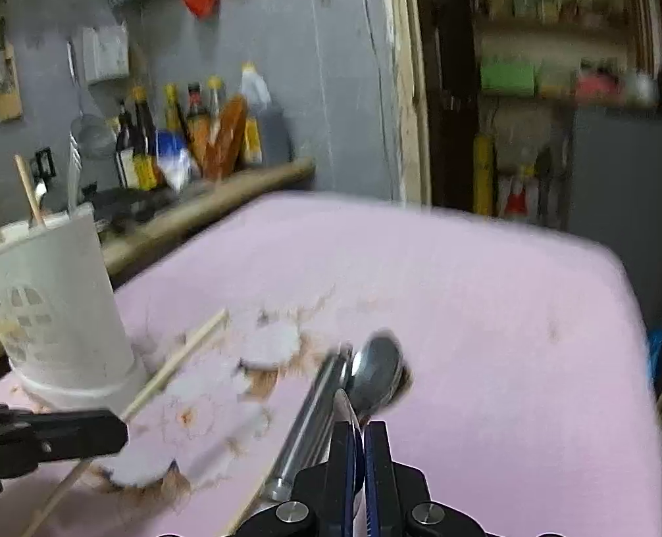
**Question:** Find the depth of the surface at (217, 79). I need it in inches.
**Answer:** 36.4

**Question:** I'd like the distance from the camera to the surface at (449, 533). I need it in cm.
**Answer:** 6.4

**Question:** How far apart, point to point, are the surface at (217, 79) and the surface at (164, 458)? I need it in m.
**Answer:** 0.960

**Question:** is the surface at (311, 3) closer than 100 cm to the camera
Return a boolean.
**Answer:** True

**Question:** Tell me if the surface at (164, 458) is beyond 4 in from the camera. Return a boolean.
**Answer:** True

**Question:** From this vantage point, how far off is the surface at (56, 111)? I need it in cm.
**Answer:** 81.0

